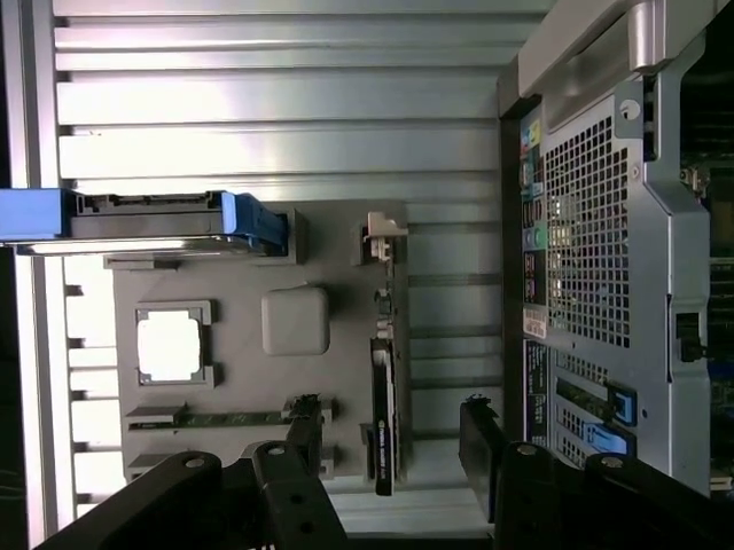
* **the surface at (427, 102) depth from viewpoint:** 339 millimetres
* **estimated depth of the surface at (55, 139):** 335 millimetres
* **the surface at (200, 315) distance from lens:** 322 millimetres
* **the surface at (151, 31) or the surface at (576, 144) in front:** The surface at (576, 144)
* **the surface at (405, 309) depth value:** 343 millimetres
* **the surface at (583, 347) camera depth:** 247 millimetres
* **line length the surface at (151, 31) to the surface at (405, 309):** 283 millimetres
